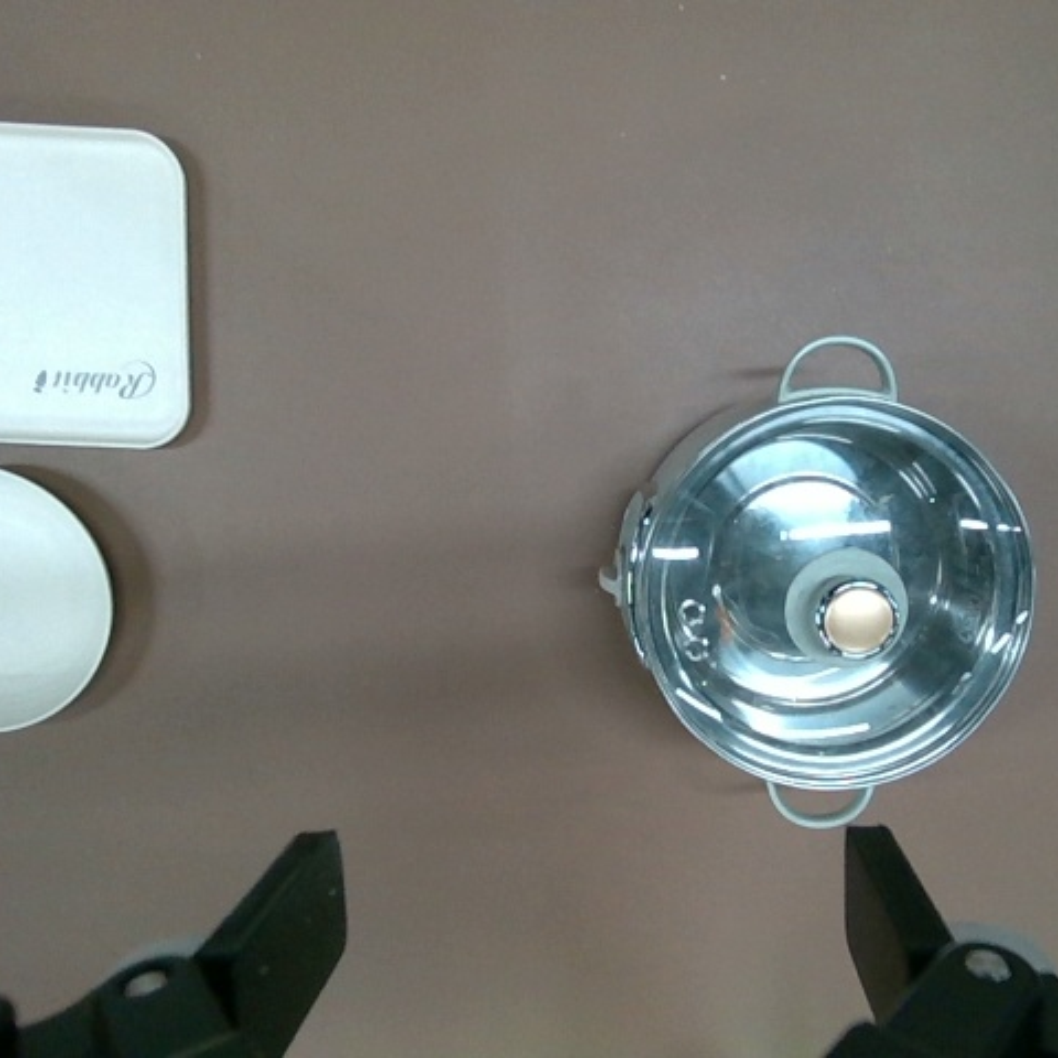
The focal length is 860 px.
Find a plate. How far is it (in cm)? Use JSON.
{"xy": [5, 594], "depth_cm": 61.9}
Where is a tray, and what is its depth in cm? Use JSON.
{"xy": [51, 287], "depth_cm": 60.0}
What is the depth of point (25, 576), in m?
0.618
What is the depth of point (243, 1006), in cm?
11.3
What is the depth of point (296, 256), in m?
0.606
